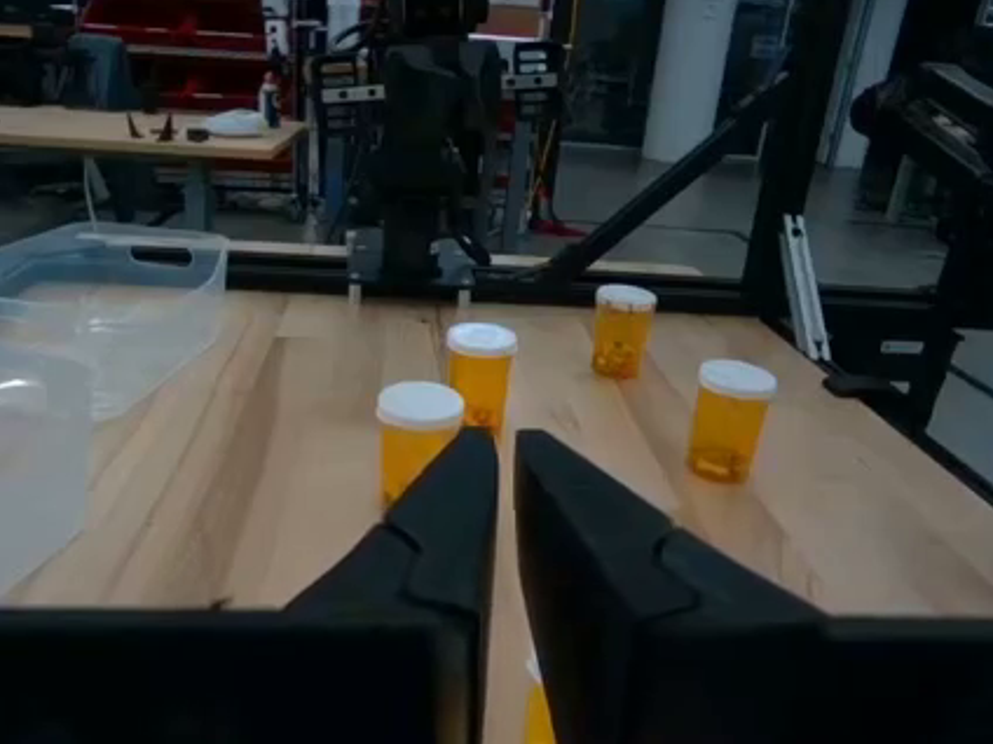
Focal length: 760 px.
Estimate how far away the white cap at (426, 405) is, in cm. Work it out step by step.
Real span ≈ 4.3 cm
Edge pixels: (378, 405), (462, 405)
Apparent span = 462 − 378 = 84 px
Depth = focal length × real span ÷ apparent span = 760 × 4.3 ÷ 84 = 38.9 cm
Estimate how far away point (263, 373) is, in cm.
57.0
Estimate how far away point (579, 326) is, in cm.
73.4
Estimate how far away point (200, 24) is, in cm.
397.5
